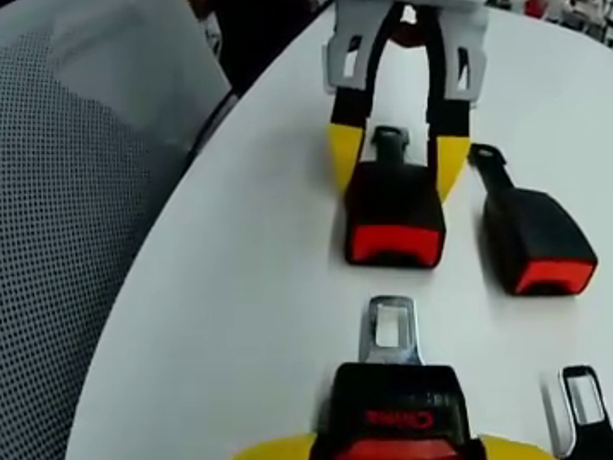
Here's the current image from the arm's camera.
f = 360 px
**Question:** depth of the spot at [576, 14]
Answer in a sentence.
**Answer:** The spot at [576, 14] is at a depth of 344.4 cm.

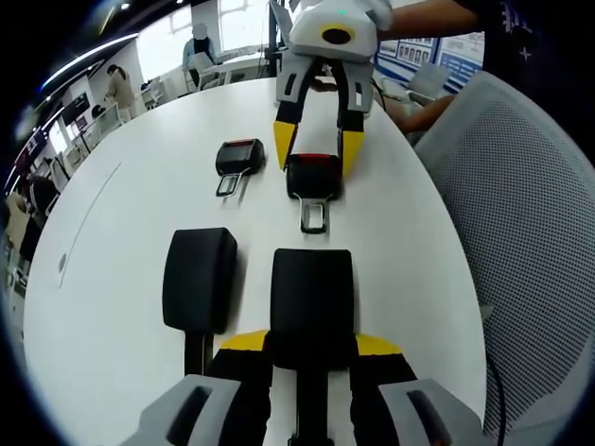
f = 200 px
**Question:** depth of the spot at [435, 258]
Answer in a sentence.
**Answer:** The spot at [435, 258] is at a depth of 14.7 cm.

